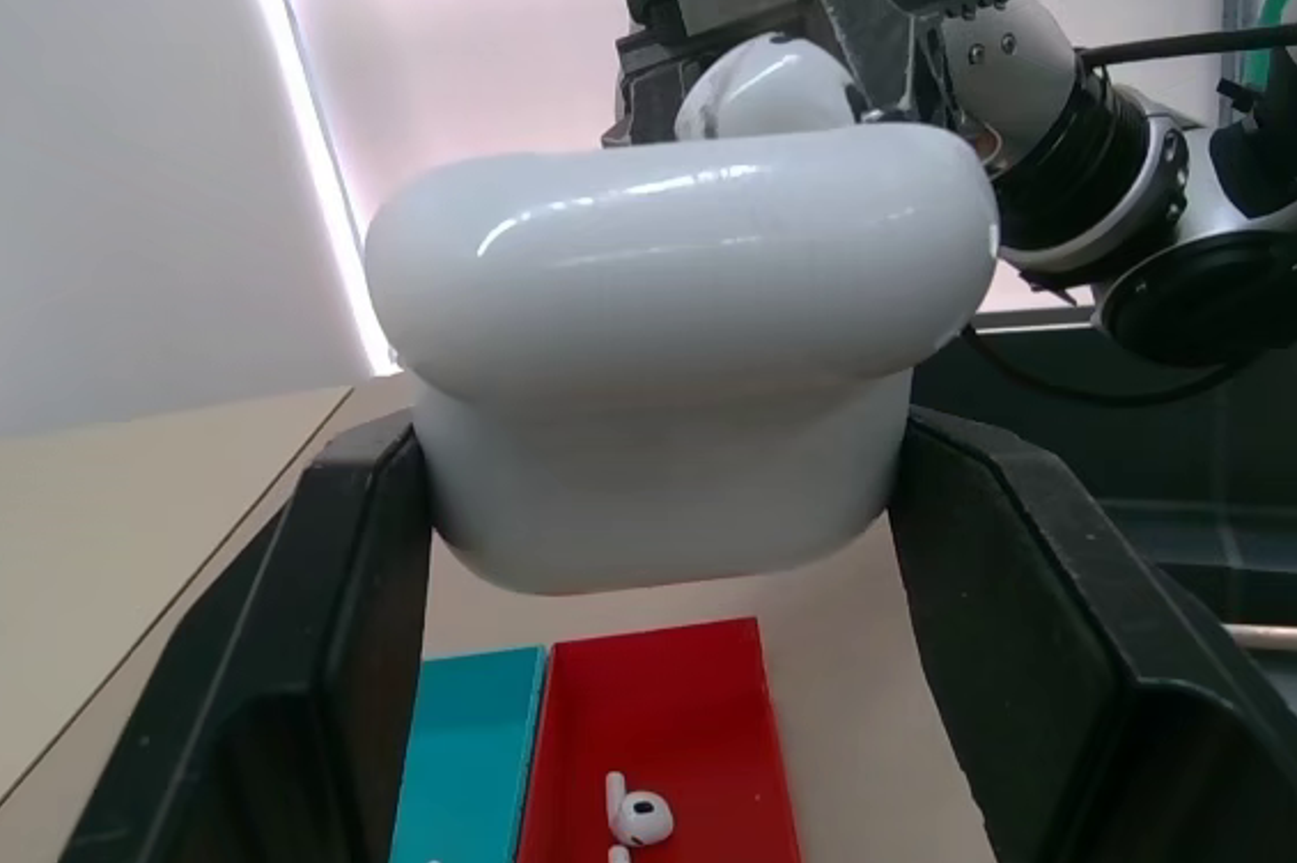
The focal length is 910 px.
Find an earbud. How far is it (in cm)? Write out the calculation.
Position in the image: (641, 820)
Endpoints: (607, 809), (669, 809)
Apparent size = 669 - 607 = 62 px
True size ≈ 1.9 cm
Distance = focal length · true size / apparent size = 910 · 1.9 / 62 = 27.9 cm
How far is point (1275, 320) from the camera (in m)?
0.292
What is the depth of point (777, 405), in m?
0.085
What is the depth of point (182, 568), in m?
0.503
